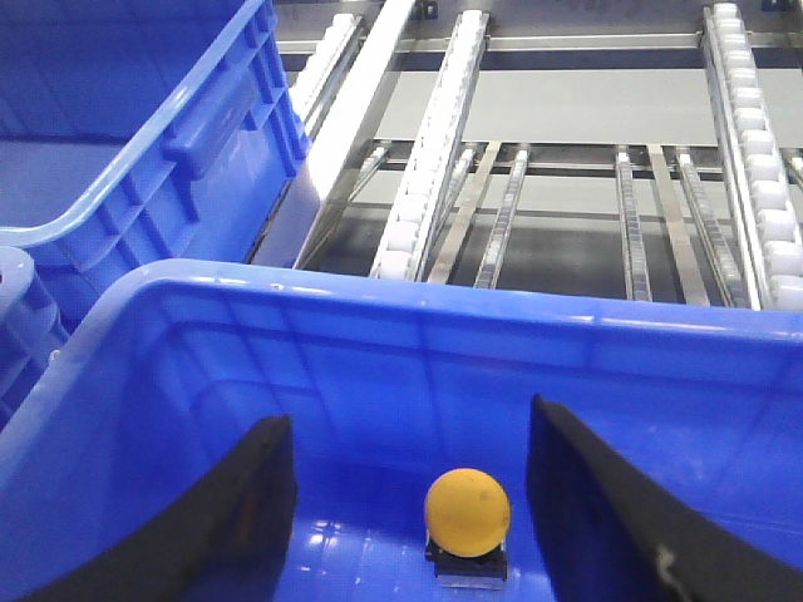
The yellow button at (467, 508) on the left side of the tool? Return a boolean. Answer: False
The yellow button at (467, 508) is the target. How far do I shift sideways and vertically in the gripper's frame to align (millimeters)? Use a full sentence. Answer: To line the gripper up with the yellow button at (467, 508) in its own frame, it should move 28 mm to the right and 114 mm down.
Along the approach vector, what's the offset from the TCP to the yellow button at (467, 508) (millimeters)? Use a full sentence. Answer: Measured along the approach axis, the fingertips are short of the yellow button at (467, 508) by 119 mm.
